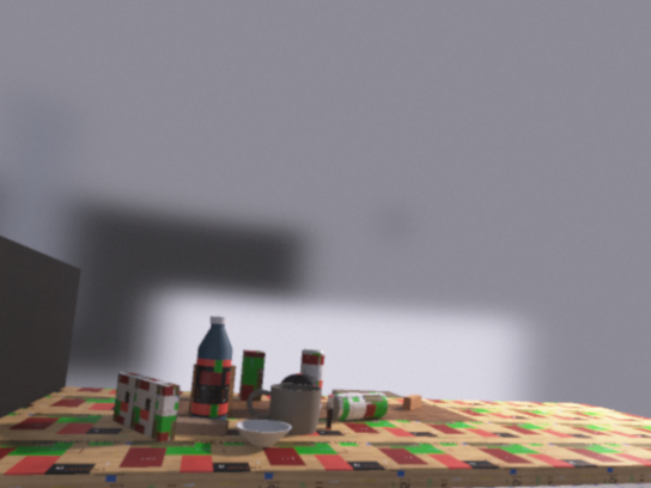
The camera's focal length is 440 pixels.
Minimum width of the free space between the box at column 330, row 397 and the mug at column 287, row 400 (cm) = 1.6
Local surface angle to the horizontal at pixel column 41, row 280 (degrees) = 90
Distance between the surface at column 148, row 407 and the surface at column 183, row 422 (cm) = 6.0
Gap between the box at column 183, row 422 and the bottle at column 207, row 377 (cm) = 2.7
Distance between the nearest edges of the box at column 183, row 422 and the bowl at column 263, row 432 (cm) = 3.0
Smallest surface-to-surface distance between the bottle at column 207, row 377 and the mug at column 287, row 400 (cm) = 4.0
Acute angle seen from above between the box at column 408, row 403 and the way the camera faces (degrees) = 34
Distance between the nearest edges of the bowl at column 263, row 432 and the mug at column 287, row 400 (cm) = 3.1
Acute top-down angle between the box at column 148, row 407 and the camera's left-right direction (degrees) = 42
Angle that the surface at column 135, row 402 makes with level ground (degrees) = 90
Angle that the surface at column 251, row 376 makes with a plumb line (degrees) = 0
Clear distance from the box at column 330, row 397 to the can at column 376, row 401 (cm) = 4.8
